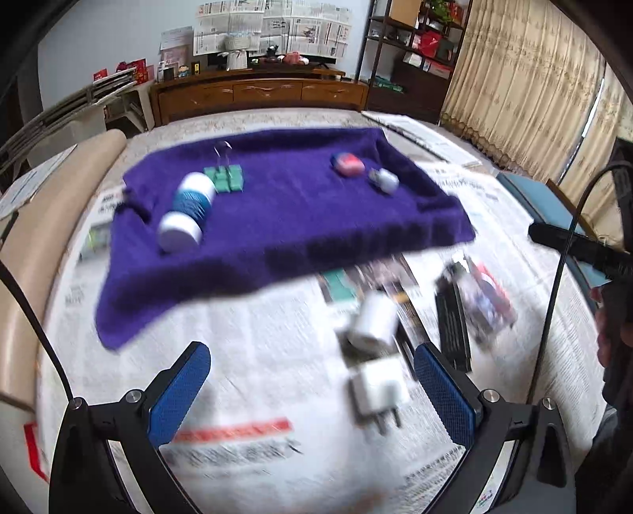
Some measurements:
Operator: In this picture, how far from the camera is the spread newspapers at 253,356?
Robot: About 148 mm
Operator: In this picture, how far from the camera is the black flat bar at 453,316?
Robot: About 165 mm
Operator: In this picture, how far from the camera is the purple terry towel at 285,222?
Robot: About 219 mm
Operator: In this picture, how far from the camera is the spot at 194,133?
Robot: About 353 mm
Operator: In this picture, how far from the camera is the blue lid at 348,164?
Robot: About 270 mm
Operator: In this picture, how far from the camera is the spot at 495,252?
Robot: About 248 mm
